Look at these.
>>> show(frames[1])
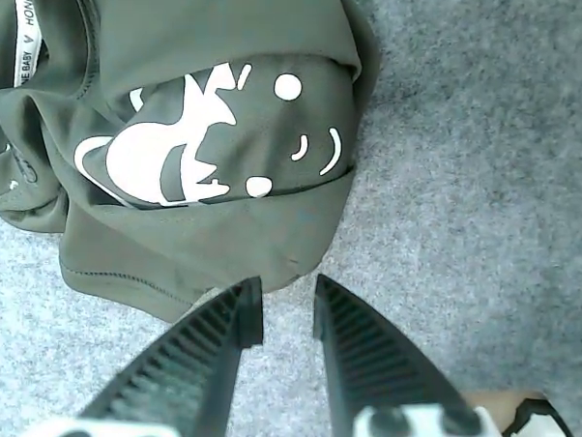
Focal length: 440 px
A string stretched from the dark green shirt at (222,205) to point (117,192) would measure 4.3 cm.
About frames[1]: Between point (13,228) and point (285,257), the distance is 15.6 cm.
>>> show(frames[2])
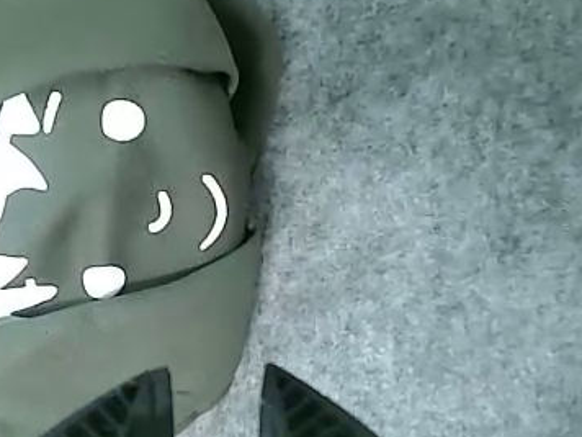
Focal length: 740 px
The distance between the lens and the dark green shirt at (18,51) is 16.8 cm.
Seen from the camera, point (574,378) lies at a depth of 22.5 cm.
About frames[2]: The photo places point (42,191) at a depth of 17.0 cm.
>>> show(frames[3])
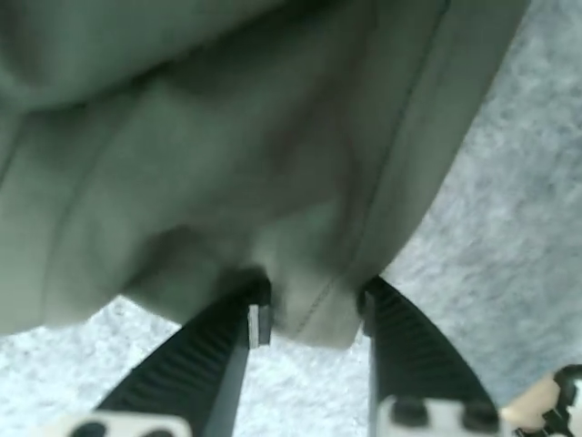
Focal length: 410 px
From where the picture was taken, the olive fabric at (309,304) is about 11.8 cm away.
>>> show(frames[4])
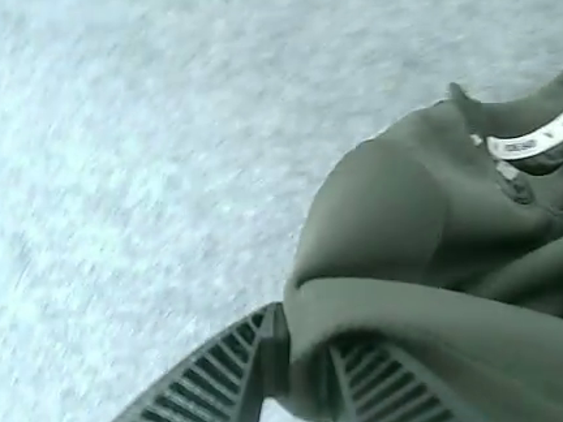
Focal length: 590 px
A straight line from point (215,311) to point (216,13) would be 19.3 cm long.
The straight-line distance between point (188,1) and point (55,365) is 24.5 cm.
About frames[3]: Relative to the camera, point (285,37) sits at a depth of 8.4 cm.
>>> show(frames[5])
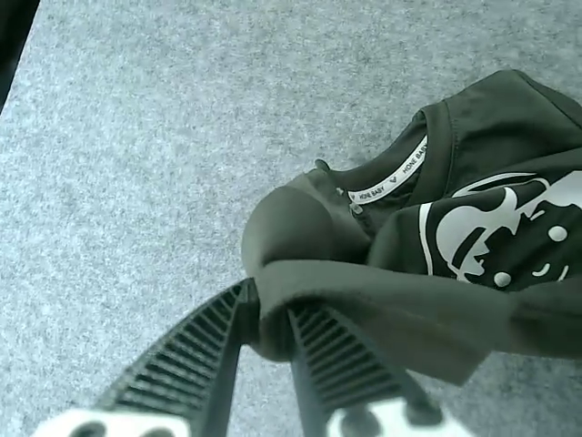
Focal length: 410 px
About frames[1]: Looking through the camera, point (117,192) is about 18.0 cm away.
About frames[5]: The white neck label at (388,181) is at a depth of 24.8 cm.
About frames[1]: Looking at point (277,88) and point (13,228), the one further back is point (13,228).
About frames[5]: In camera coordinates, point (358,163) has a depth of 30.7 cm.
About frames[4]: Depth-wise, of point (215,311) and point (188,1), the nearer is point (215,311).
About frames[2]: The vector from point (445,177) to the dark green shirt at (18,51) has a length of 12.0 cm.
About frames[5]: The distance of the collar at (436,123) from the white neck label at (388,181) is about 4.7 cm.
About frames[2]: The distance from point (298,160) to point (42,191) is 7.6 cm.
